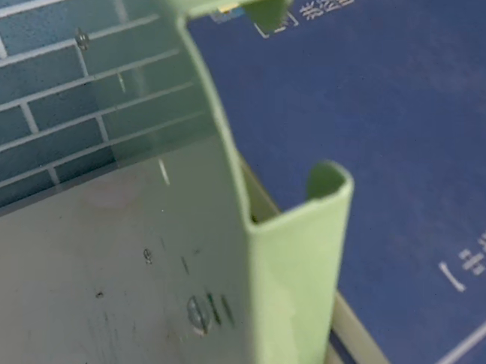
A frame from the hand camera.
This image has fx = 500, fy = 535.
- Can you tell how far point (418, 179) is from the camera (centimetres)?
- Roughly 9.5 centimetres.
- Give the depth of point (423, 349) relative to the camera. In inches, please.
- Looks like 3.0 inches.
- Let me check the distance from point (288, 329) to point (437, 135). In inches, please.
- I get 2.0 inches.
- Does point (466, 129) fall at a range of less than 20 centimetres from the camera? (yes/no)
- yes
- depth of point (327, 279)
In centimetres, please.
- That's 6.7 centimetres.
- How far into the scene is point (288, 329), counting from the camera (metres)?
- It's about 0.072 metres away.
